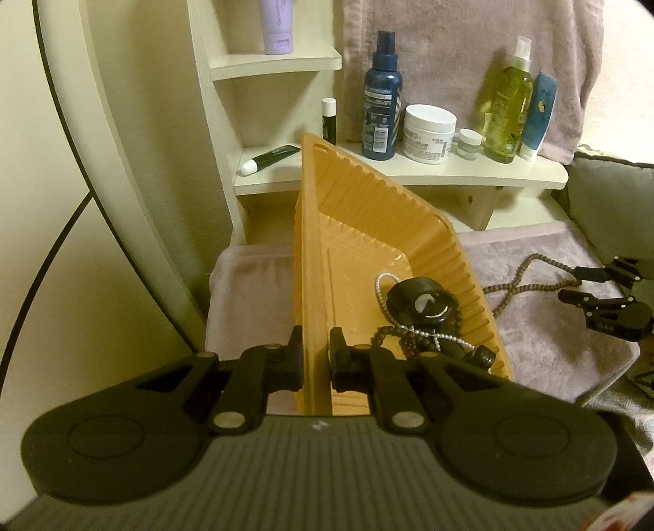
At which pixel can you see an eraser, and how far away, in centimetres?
no eraser visible
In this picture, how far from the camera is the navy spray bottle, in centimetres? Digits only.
28.4
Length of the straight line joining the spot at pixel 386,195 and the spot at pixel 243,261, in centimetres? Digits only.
18.7
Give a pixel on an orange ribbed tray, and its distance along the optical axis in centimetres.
368,213, 32.0 cm
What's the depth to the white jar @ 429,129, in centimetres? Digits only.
30.7
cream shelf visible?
yes
